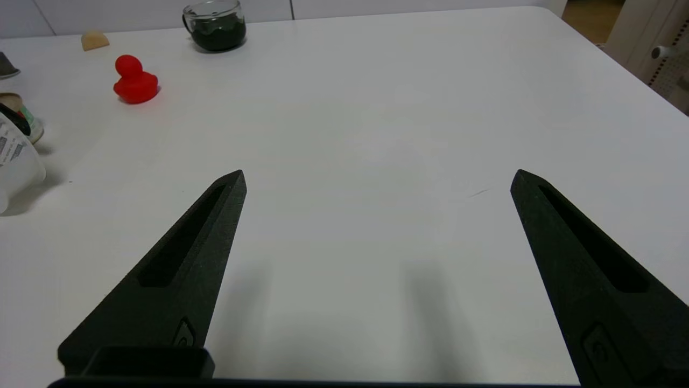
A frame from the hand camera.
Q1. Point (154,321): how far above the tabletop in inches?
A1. 5.0 inches

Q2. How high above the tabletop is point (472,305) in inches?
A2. 0.0 inches

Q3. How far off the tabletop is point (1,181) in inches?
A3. 1.4 inches

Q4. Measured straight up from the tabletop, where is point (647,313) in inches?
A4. 4.8 inches

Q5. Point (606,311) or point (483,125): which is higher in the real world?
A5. Point (606,311)

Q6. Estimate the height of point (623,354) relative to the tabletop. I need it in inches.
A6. 4.6 inches

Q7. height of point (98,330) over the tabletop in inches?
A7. 5.1 inches

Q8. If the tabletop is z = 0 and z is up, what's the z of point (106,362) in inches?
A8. 5.2 inches

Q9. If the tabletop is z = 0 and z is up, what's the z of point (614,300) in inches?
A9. 4.8 inches

